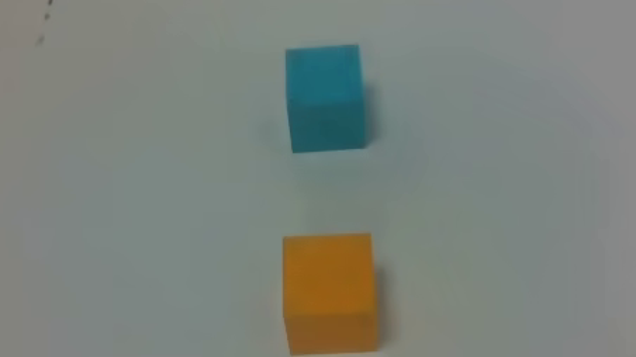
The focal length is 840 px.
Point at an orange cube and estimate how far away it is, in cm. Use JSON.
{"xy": [331, 293], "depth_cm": 36.4}
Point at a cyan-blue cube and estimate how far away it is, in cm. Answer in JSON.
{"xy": [325, 99], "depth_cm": 43.2}
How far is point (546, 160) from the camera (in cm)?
44.7
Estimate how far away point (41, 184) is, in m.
0.458
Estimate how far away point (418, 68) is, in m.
0.497
